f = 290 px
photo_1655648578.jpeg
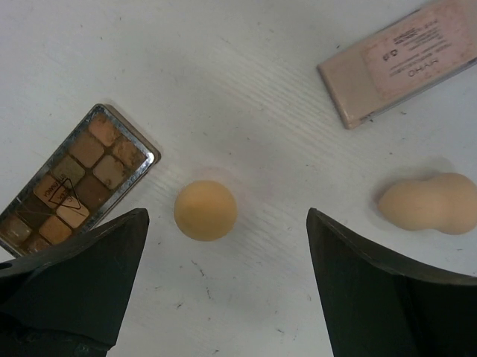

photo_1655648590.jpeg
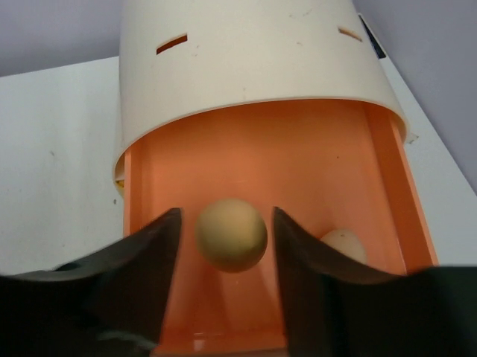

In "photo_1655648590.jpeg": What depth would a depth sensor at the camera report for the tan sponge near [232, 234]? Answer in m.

It's roughly 0.138 metres from the lens.

